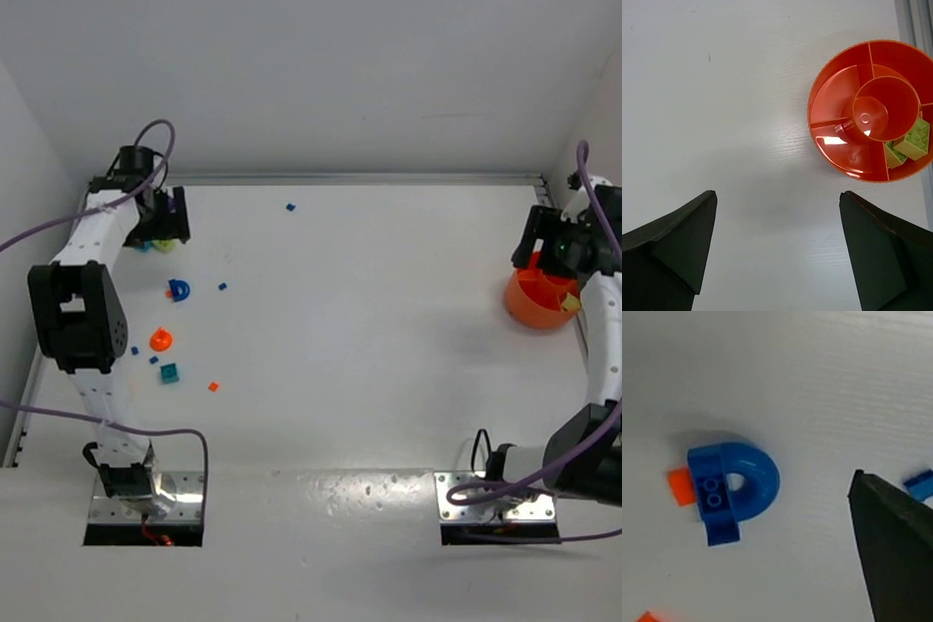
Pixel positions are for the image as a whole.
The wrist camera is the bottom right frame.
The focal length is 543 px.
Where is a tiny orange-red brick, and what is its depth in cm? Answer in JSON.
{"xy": [682, 487], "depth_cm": 26.3}
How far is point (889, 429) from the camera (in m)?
0.258
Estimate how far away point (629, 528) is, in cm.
27.7
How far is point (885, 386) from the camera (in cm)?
25.1
